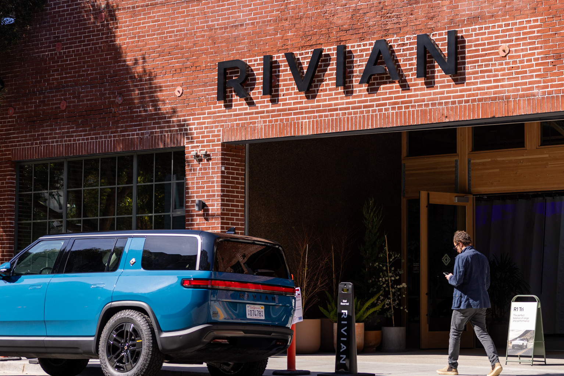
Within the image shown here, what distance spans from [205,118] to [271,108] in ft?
4.34

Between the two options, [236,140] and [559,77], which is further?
[236,140]

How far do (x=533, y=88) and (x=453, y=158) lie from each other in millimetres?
5536

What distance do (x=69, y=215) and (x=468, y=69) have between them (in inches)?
321

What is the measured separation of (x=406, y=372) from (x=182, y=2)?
770 cm

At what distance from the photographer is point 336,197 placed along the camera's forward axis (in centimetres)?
1768

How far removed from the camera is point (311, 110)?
1394 centimetres

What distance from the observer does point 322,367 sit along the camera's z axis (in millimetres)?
12535

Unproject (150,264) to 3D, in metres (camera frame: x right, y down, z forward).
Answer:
(-1.51, 0.87, 9.90)

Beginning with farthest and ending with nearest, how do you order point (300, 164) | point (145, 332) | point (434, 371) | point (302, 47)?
1. point (300, 164)
2. point (302, 47)
3. point (434, 371)
4. point (145, 332)

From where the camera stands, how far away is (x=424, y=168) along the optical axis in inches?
713

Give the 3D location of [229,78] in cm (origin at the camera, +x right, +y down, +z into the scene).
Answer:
(-90, -188, 1483)

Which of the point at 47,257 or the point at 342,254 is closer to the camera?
the point at 47,257

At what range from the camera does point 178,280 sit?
9.46m

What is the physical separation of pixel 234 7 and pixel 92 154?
394 centimetres

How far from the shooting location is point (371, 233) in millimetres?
16973

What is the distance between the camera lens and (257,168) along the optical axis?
616 inches

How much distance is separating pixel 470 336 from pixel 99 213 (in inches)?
296

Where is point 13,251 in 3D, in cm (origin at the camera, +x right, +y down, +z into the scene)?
(-528, 126, 1709)

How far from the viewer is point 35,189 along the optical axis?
1723 cm

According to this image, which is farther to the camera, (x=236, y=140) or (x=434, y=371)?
(x=236, y=140)

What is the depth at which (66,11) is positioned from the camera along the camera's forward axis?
1668 cm

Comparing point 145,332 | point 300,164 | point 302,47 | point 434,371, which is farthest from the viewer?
point 300,164
